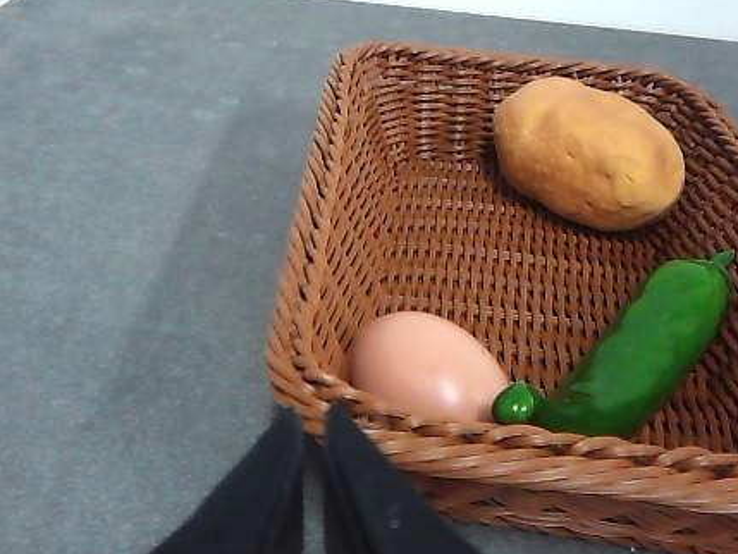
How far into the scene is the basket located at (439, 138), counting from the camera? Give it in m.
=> 0.434 metres
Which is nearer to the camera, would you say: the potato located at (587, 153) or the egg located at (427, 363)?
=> The egg
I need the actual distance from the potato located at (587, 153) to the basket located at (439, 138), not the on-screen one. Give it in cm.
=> 10.0 centimetres
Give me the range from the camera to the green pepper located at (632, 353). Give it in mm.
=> 267 millimetres
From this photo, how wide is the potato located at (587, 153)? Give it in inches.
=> 2.5 inches
